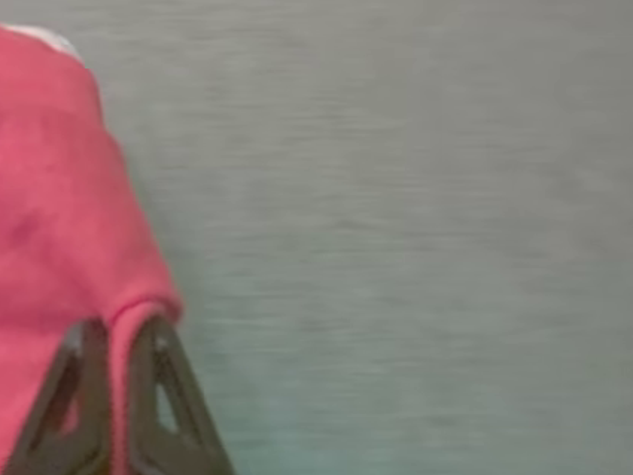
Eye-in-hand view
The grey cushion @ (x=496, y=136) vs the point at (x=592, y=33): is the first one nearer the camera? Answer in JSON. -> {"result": true}
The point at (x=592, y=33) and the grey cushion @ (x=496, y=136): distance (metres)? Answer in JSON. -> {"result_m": 0.066}
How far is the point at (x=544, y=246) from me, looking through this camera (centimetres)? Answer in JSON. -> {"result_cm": 20.6}
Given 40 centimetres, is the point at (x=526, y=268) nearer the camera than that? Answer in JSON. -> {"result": true}
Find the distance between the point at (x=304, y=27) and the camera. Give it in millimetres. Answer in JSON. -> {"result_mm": 232}
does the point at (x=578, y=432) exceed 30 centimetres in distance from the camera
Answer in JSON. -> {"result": false}
